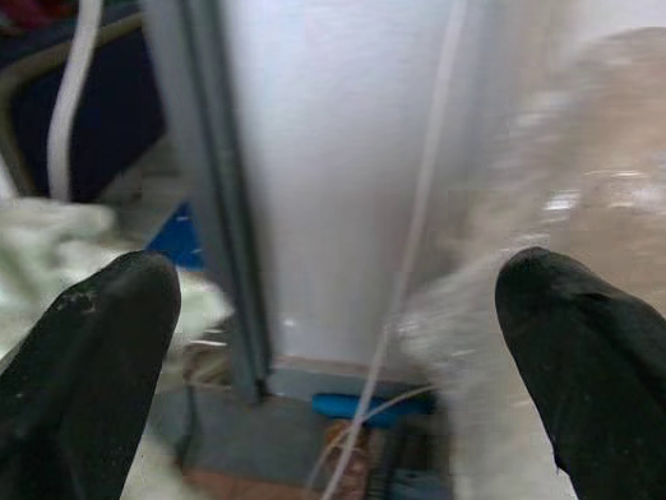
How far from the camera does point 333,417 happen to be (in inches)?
38.67

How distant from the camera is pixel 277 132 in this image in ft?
2.48

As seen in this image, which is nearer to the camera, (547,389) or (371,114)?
(547,389)

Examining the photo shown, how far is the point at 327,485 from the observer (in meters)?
0.90

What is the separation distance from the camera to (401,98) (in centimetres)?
68.0

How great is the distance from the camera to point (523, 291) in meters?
0.10

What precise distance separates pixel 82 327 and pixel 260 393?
101.4 cm

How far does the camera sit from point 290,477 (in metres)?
0.92

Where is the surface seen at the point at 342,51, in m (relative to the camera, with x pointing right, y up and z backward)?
(0.012, 0.255, -0.664)

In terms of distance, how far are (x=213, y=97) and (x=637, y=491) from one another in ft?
2.31

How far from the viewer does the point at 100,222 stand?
30.5 centimetres

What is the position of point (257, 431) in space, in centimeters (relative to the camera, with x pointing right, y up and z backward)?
(-14.5, -34.7, -98.2)

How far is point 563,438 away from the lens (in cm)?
8.3

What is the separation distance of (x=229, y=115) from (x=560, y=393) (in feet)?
2.29

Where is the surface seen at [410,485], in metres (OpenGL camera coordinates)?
(0.122, -0.372, -0.822)

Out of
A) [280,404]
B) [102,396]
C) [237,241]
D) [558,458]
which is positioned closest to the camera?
[102,396]

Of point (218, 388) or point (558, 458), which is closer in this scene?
point (558, 458)

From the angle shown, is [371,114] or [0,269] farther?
[371,114]

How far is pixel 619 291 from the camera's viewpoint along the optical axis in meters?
0.08

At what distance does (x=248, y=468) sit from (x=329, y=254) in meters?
0.42

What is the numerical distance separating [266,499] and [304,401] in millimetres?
202

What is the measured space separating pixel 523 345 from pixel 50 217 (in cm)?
27.7

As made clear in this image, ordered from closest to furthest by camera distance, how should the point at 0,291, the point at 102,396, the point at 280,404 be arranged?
the point at 102,396 → the point at 0,291 → the point at 280,404
